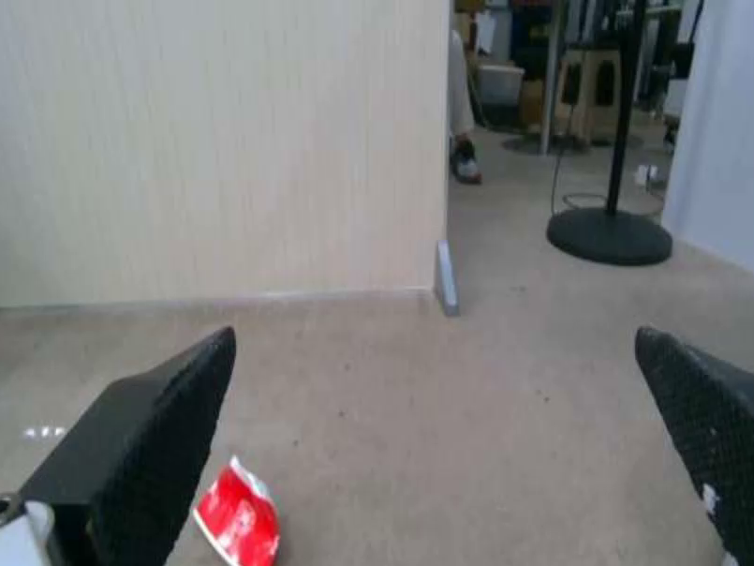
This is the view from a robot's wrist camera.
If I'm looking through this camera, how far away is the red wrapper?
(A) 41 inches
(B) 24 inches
(B) 24 inches

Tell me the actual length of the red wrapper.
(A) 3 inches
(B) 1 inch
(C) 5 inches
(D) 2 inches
(C) 5 inches

